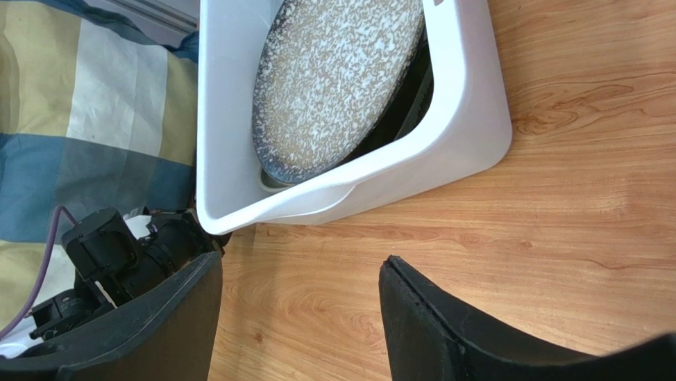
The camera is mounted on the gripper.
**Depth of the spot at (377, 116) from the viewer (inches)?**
About 14.1 in

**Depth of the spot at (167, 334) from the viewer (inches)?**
About 3.4 in

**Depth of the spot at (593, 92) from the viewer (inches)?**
About 14.2 in

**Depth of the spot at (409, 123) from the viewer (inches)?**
About 13.9 in

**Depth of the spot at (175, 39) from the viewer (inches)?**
About 37.0 in

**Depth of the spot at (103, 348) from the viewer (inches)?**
About 2.6 in

